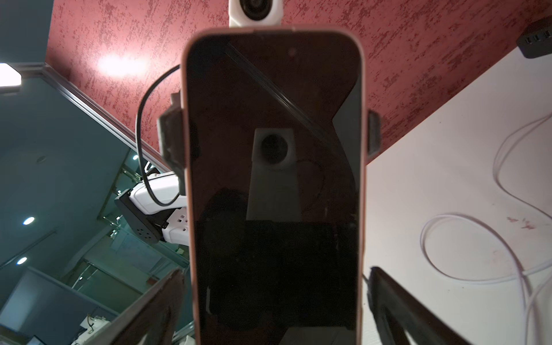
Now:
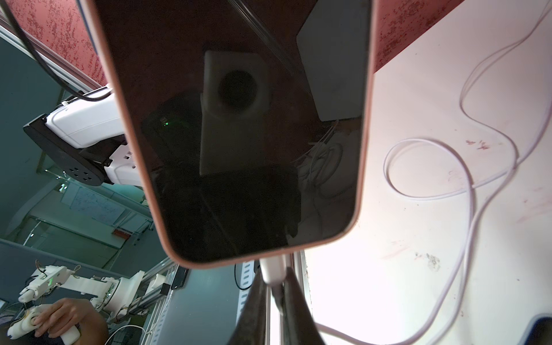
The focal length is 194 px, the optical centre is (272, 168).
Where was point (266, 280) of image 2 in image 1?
moved
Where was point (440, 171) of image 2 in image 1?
[483, 250]
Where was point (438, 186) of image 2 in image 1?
[483, 268]
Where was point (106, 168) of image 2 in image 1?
[163, 230]
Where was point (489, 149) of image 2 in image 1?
[535, 229]
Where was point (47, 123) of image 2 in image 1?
[130, 197]
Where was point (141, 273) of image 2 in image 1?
[174, 333]
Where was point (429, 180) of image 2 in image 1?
[472, 259]
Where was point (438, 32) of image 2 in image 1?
[460, 103]
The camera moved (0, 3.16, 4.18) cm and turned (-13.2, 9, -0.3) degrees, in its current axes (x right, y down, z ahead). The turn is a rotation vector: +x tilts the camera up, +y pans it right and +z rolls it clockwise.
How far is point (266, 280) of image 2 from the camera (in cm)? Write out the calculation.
Match in image 1: it moved, so can't triangulate
Depth by eye ≈ 8.4 cm
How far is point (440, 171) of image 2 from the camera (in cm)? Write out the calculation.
Match in image 1: (483, 250)
Lens distortion: small
With the camera's turn undone = (483, 250) rotated by (13.2, -9, 0.3) degrees = (416, 195)
Disparity in x = 416 − 440 = -24 px
Pixels from centre = 416 − 272 = 144 px
Depth = (focal length × move right − pixels from centre × move ahead) / disparity = (194 × 0 − 144 × 4.18) / (-24) = (0 − 601.92) / (-24) = -601.92 / (-24) = 25.1 cm
